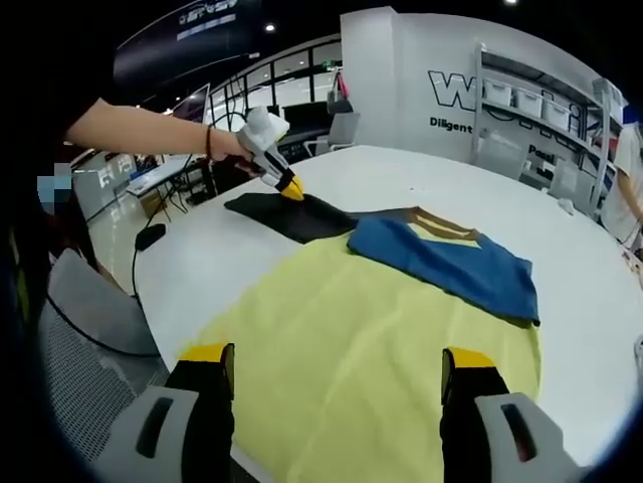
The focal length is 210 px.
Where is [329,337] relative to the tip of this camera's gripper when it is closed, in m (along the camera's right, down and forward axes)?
(-0.015, 0.027, 0.066)

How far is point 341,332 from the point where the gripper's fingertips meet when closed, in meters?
0.07

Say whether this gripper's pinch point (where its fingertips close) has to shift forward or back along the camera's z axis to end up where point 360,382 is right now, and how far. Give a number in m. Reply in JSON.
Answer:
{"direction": "forward", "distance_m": 0.027}

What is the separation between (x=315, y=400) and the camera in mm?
143

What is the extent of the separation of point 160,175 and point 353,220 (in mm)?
557

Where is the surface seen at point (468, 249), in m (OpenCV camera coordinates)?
(0.211, -0.005, 0.283)

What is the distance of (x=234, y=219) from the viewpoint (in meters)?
0.41

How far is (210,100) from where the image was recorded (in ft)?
13.44

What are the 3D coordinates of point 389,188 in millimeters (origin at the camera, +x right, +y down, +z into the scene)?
(140, -160, 504)

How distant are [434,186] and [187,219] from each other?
0.66 metres

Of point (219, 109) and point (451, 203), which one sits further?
point (219, 109)

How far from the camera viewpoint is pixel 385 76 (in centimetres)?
186.0

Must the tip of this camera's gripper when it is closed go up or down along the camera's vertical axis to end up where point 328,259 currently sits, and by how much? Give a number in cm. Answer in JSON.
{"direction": "up", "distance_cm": 4.6}

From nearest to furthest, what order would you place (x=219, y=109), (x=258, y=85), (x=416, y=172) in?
1. (x=416, y=172)
2. (x=258, y=85)
3. (x=219, y=109)

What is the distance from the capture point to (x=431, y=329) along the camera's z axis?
7.47 inches

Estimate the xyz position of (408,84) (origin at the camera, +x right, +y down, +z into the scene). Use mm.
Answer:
(900, -2019, 1835)

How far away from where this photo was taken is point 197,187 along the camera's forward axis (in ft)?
10.62

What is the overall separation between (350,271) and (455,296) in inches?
5.37

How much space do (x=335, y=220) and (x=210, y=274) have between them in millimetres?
221

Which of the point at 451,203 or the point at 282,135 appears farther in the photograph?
the point at 451,203

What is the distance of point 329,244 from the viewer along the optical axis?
1.029 ft

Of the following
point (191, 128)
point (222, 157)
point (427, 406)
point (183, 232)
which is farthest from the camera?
point (183, 232)

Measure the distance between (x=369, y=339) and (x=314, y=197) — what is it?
0.30m

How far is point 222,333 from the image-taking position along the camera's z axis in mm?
196

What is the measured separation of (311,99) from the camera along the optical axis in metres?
3.09

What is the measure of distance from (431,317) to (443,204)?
321 millimetres
